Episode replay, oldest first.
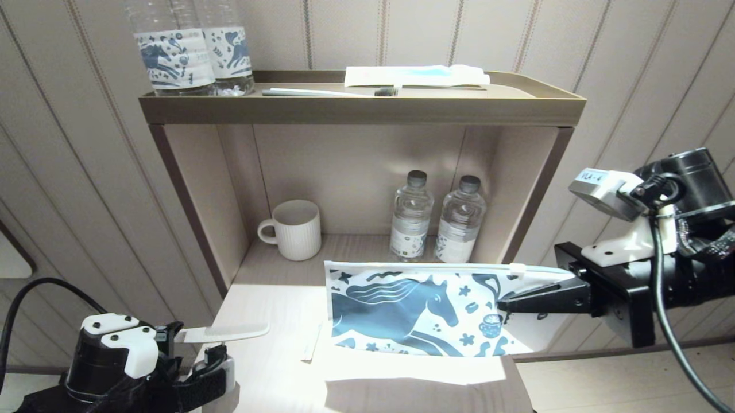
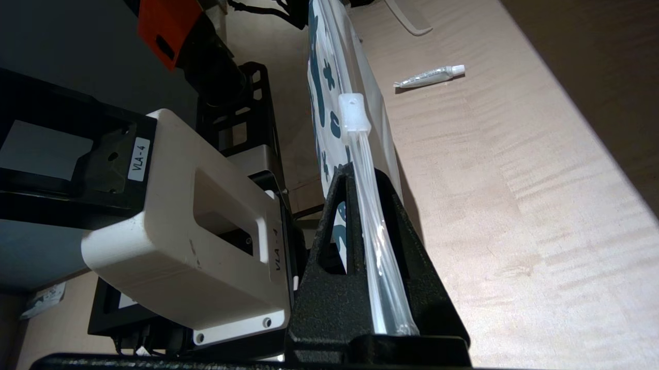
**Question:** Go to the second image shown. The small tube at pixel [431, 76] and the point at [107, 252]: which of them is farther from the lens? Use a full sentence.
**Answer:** Seen from the camera, of the small tube at pixel [431, 76] and the point at [107, 252] the further one is the small tube at pixel [431, 76].

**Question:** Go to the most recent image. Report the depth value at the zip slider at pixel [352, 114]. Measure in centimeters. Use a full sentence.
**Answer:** The scene depth at the zip slider at pixel [352, 114] is 11.1 centimeters.

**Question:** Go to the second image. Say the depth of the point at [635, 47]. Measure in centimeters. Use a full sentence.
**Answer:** The z-distance from the camera to the point at [635, 47] is 28.9 centimeters.

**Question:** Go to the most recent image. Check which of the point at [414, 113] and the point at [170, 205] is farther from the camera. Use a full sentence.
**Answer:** Of the point at [414, 113] and the point at [170, 205], the one with the larger depth is the point at [414, 113].

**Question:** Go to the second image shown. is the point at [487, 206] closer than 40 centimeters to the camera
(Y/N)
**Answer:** Y

